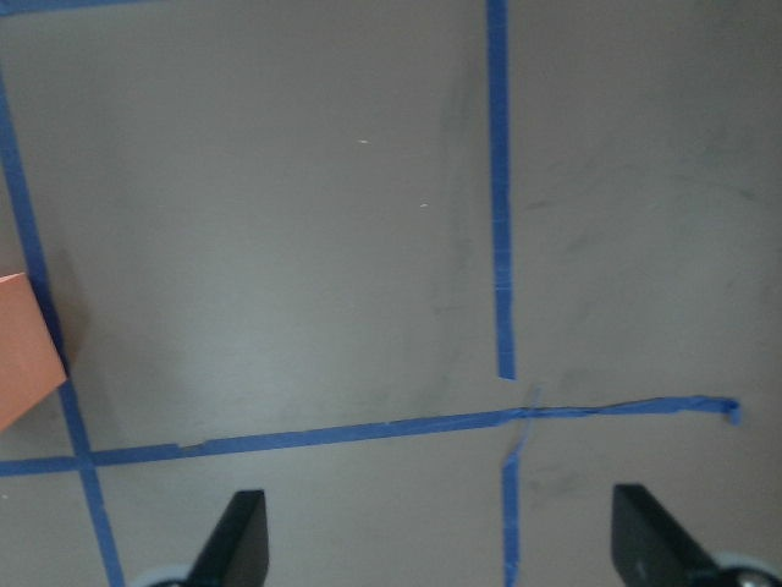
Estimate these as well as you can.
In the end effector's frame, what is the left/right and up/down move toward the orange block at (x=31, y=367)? Left 7.7 in; up 0.3 in
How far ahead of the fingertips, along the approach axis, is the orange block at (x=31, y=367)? 4.8 in
